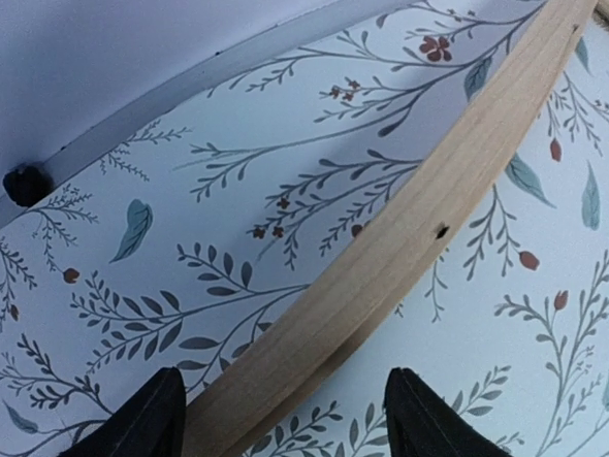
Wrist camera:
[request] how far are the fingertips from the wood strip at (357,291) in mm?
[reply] Roughly 36 millimeters.
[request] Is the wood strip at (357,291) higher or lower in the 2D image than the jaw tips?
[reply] Higher.
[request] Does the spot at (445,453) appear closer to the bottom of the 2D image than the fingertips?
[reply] Yes.
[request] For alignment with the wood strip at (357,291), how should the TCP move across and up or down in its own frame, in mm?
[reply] Right by 19 millimeters, then up by 28 millimeters.
